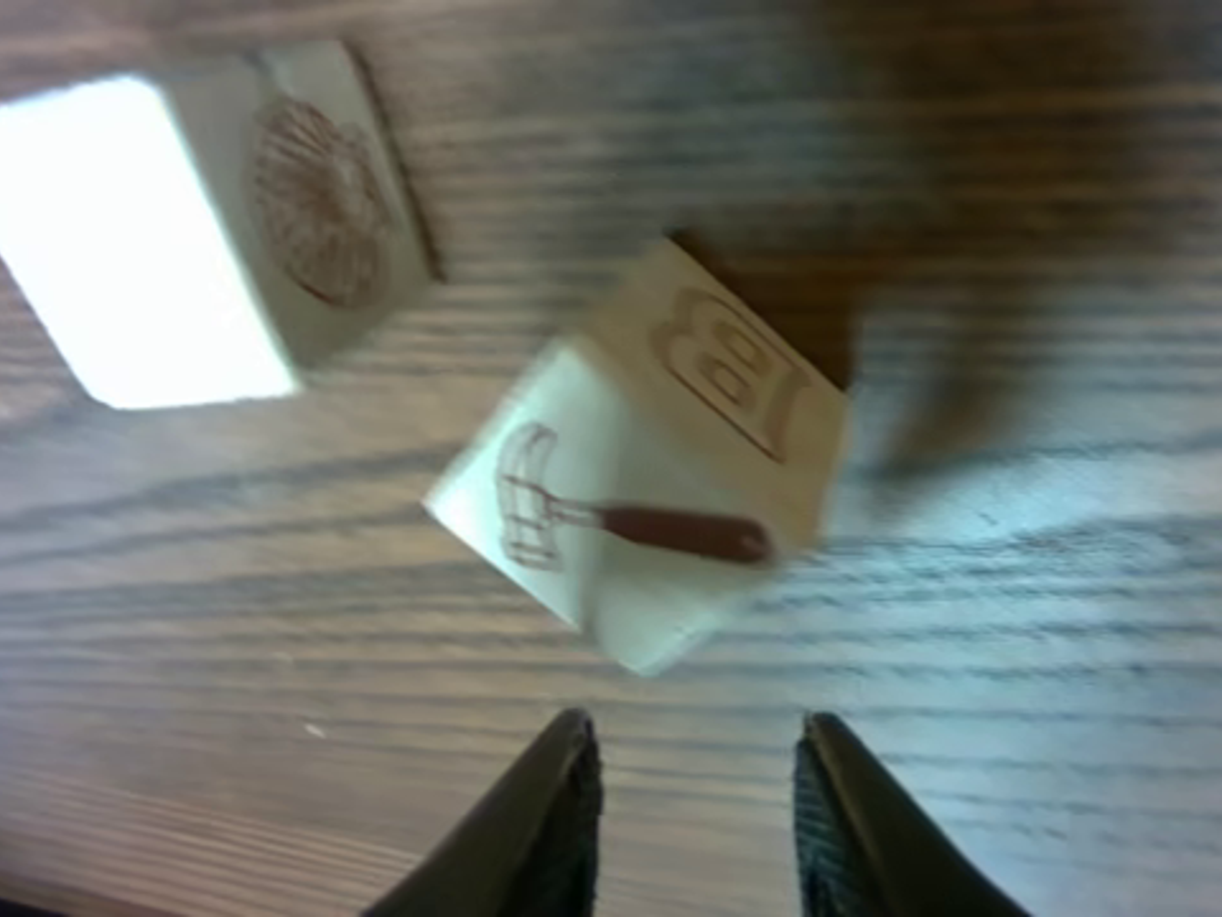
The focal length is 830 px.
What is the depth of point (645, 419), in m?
0.076
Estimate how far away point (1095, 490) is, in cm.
9.8
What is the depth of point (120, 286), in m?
0.081
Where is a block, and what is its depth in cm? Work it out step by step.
Position in the image: (182, 192)
Edges: (144, 73), (230, 398)
Apparent size = √((230 - 144)² + (398 - 73)²) = 336 px
Real size ≈ 3.1 cm
Depth = focal length · real size / apparent size = 830 · 3.1 / 336 = 7.7 cm
